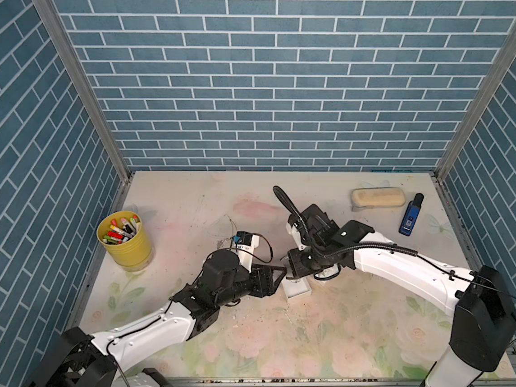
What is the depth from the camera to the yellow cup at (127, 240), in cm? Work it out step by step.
Edge pixels: (106, 212), (148, 267)
Actual size ≈ 19.3 cm
Size in the image = √((148 − 106)² + (267 − 212)²) = 69 px
Focal length ≈ 330 px
Distance from the camera = focal length × actual size ÷ size in the image = 330 × 19.3 ÷ 69 = 92.3 cm
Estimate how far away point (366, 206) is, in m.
1.108
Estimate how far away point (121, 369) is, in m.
0.465
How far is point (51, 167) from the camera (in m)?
0.853
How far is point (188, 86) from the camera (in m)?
1.004
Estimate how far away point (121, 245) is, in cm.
86.3
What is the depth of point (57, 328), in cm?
87.6
